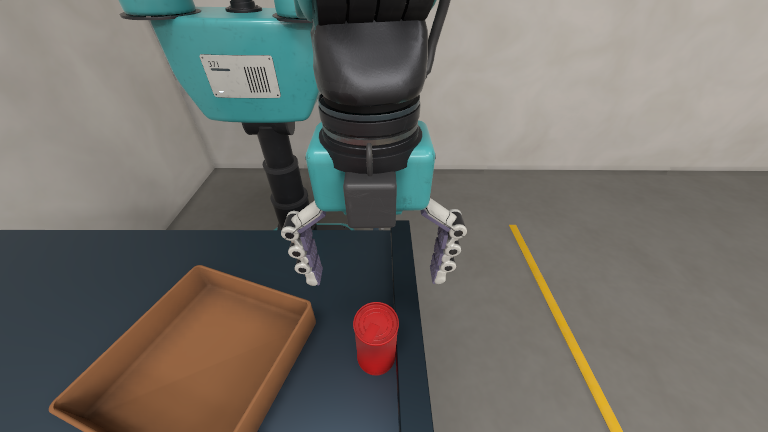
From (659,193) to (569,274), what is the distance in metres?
1.364

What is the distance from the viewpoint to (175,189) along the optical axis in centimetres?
195.1

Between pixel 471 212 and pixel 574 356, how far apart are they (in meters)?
1.031

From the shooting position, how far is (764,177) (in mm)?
2438

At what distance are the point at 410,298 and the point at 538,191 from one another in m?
2.161

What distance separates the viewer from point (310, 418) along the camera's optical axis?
1.194ft

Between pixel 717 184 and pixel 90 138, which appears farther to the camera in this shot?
pixel 717 184

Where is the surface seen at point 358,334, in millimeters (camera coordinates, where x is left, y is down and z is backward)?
(32, 147, -349)

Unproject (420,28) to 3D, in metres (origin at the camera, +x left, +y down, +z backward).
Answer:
(-0.018, -0.093, -0.140)

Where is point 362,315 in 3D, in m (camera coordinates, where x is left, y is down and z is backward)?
(0.028, 0.130, -0.367)

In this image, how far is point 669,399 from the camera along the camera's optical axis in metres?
1.177

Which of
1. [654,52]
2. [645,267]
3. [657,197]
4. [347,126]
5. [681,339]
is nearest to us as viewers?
[347,126]

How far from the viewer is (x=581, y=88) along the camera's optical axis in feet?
6.622

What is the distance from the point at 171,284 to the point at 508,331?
1396mm

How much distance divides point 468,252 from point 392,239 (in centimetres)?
131.5

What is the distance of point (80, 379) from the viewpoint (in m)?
0.343

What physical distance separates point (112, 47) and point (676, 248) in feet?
11.473

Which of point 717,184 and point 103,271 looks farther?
point 717,184

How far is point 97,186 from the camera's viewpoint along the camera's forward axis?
1.410 meters

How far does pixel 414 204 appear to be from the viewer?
0.200 metres

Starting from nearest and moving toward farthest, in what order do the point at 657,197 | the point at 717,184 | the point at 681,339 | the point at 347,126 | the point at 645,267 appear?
the point at 347,126 < the point at 681,339 < the point at 645,267 < the point at 657,197 < the point at 717,184

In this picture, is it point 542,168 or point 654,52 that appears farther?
point 542,168

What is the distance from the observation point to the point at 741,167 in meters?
2.486
